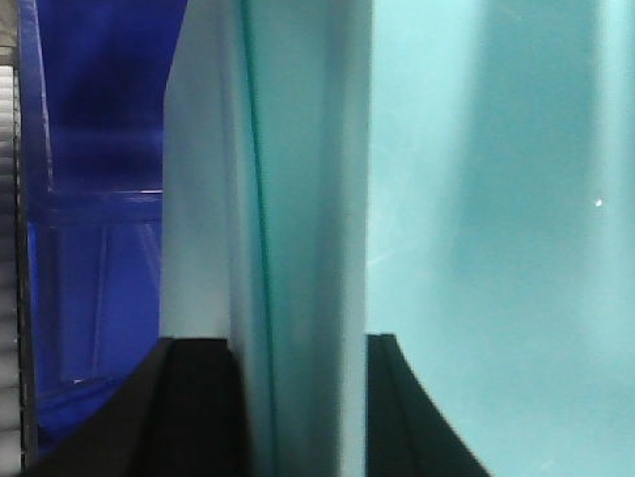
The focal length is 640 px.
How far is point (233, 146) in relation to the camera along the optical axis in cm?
11.9

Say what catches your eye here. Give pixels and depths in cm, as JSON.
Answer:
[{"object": "bin", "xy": [516, 203], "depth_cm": 23.4}]

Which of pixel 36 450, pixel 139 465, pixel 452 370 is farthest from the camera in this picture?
pixel 36 450

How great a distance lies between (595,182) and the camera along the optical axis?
0.247m

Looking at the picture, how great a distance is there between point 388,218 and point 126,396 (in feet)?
0.484

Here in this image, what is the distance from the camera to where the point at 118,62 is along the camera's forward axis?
30.00 inches

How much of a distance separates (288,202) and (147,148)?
28.07 inches

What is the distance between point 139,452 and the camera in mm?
80

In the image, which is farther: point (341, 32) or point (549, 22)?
point (549, 22)

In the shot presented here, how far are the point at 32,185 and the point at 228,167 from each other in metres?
0.301

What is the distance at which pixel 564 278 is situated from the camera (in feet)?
0.789

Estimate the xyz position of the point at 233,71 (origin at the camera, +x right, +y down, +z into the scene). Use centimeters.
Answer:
(-1.6, -3.2, 12.1)

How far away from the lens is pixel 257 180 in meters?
0.113

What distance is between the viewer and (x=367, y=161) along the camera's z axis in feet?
0.270

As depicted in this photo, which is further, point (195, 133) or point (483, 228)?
point (483, 228)

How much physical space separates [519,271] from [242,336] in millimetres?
151

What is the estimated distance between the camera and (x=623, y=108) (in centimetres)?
25.6

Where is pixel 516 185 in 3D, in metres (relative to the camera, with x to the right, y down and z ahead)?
(0.070, -0.019, 0.234)
